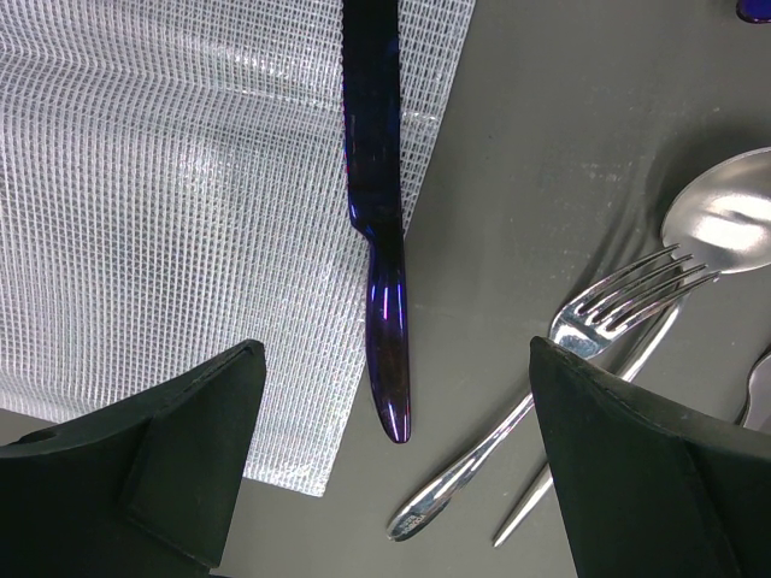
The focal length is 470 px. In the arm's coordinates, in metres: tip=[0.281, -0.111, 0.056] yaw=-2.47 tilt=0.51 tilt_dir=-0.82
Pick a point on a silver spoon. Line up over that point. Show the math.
Silver spoon: at (718, 219)
Spot straight below the gripper: (399, 304)
Gap right in the picture: about 0.105 m
Gap up in the picture: about 0.038 m
Picture right, in the arm's axes = (cos(yaw), sin(yaw)) = (cos(-2.47), sin(-2.47)) = (-0.783, -0.622)
Picture up, in the arm's axes = (-sin(yaw), cos(yaw)) = (0.622, -0.783)
Move = gap right * picture right + gap up * picture up = 0.105 * (-0.783, -0.622) + 0.038 * (0.622, -0.783) = (-0.059, -0.095) m
New position = tip + move = (0.281, -0.111) + (-0.059, -0.095) = (0.222, -0.206) m
Length of the move = sqrt((-0.059)^2 + (-0.095)^2) = 0.112 m
Lined up before moving (within 0.02 m)? 0.112 >= 0.02, so no
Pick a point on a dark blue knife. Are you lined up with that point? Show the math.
Dark blue knife: at (370, 21)
Spot straight below the gripper: (399, 304)
Gap right in the picture: about -0.009 m
Gap up in the picture: about 0.098 m
Picture right, in the arm's axes = (cos(yaw), sin(yaw)) = (cos(-2.47), sin(-2.47)) = (-0.783, -0.622)
Picture up, in the arm's axes = (-sin(yaw), cos(yaw)) = (0.622, -0.783)
Move = gap right * picture right + gap up * picture up = -0.009 * (-0.783, -0.622) + 0.098 * (0.622, -0.783) = (0.068, -0.071) m
New position = tip + move = (0.281, -0.111) + (0.068, -0.071) = (0.349, -0.182) m
Length of the move = sqrt(0.068^2 + (-0.071)^2) = 0.098 m
Lined up (within 0.02 m)? 0.098 >= 0.02, so no
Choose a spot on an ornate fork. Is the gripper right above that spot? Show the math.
Ornate fork: at (619, 301)
Spot straight below the gripper: (399, 304)
Gap right in the picture: about 0.085 m
Gap up in the picture: about 0.003 m
Picture right, in the arm's axes = (cos(yaw), sin(yaw)) = (cos(-2.47), sin(-2.47)) = (-0.783, -0.622)
Picture up, in the arm's axes = (-sin(yaw), cos(yaw)) = (0.622, -0.783)
Move = gap right * picture right + gap up * picture up = 0.085 * (-0.783, -0.622) + 0.003 * (0.622, -0.783) = (-0.065, -0.055) m
New position = tip + move = (0.281, -0.111) + (-0.065, -0.055) = (0.216, -0.166) m
Length of the move = sqrt((-0.065)^2 + (-0.055)^2) = 0.085 m
Lined up (within 0.02 m)? 0.085 >= 0.02, so no
